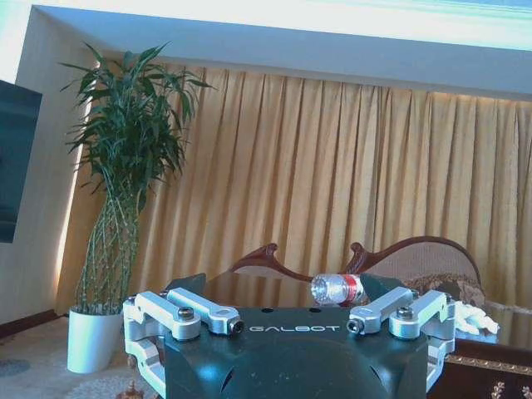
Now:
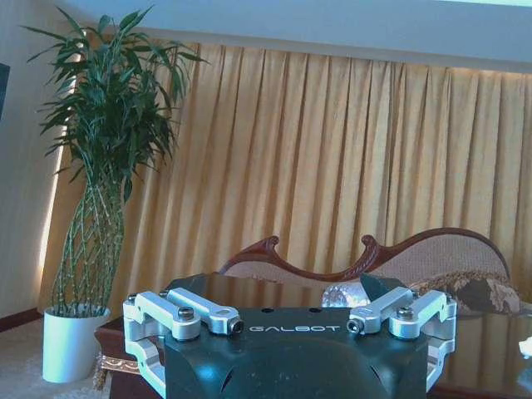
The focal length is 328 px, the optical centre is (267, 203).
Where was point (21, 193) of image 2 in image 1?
[43, 203]
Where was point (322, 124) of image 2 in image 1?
[316, 141]
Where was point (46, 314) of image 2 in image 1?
[72, 312]
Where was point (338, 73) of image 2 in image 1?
[331, 95]
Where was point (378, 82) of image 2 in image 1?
[367, 104]
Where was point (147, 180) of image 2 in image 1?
[158, 193]
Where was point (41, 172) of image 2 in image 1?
[60, 184]
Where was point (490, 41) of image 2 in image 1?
[462, 72]
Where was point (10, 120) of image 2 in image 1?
[36, 138]
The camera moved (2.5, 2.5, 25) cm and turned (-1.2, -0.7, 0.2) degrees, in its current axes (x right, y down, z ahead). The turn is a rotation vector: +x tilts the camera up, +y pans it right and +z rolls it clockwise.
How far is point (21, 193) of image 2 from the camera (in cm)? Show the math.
Same point in image 1: (43, 203)
Lens distortion: small
With the camera's turn undone = (43, 203) rotated by (1.2, 0.7, -0.2) degrees = (49, 197)
Shift in x = 49 - 21 = 28 px
Pixels from centre = 49 - 267 = -218 px
Depth = (focal length × move right - pixels from centre × move ahead) / shift = (328 × 2.5 - (-218) × 25) / 28 = (820 - (-5450)) / 28 = 6270 / 28 = 223.9 cm
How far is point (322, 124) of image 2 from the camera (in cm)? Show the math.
Same point in image 1: (316, 141)
Lens distortion: small
With the camera's turn undone = (316, 141) rotated by (1.2, 0.7, -0.2) degrees = (320, 134)
Shift in y = 134 - 124 = 10 px
Pixels from centre = 134 - 203 = -69 px
Depth = (focal length × move down - pixels from centre × move ahead) / shift = (328 × 2.5 - (-69) × 25) / 10 = (820 - (-1725)) / 10 = 2545 / 10 = 254.5 cm
